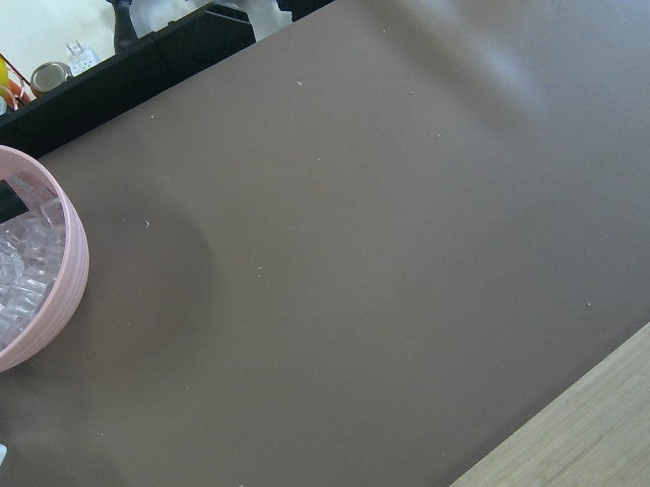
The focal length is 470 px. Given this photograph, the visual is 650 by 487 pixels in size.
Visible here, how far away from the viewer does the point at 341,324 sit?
0.42 meters

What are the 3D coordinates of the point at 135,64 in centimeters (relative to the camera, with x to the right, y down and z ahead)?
(-19.3, -18.5, 47.9)

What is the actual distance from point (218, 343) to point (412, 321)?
0.17 meters

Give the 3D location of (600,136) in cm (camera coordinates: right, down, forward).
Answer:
(27.5, -11.0, 47.1)

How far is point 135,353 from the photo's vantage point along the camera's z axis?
420mm

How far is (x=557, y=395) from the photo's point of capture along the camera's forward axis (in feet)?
1.29

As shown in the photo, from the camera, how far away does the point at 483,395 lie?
395 mm

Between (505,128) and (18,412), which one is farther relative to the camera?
(505,128)

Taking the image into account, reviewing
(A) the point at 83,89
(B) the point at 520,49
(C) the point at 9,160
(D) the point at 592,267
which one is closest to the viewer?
(C) the point at 9,160

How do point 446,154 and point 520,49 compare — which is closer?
point 446,154

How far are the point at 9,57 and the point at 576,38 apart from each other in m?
0.71

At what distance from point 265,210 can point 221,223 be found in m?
0.04

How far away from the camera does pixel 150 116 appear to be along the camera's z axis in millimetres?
504

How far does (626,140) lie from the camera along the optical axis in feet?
1.54

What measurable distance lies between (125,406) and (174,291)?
10.6cm

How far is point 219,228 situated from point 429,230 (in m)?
0.20

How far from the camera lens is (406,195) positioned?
46.0cm

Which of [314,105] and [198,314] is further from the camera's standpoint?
[314,105]

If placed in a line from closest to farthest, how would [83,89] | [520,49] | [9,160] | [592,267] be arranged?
[9,160]
[592,267]
[83,89]
[520,49]

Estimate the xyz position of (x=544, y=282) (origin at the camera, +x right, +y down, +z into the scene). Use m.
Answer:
(0.197, 0.033, 0.425)

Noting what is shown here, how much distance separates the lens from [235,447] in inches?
15.36

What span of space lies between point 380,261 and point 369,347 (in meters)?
0.08

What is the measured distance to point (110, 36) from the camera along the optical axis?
2.126 feet
